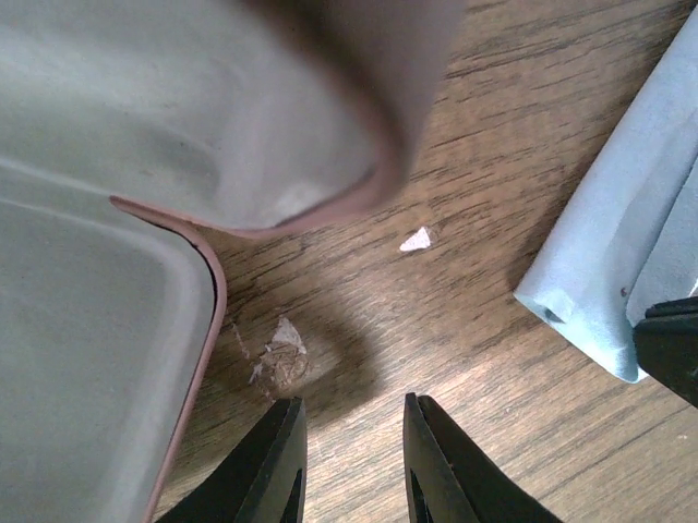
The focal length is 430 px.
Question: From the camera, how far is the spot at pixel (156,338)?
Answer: 85 mm

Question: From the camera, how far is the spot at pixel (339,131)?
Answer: 91 mm

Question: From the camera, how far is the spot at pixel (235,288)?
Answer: 91 mm

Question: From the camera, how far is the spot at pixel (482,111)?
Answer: 101 mm

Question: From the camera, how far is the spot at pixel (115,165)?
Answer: 80 mm

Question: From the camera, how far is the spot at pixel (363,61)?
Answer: 90 mm

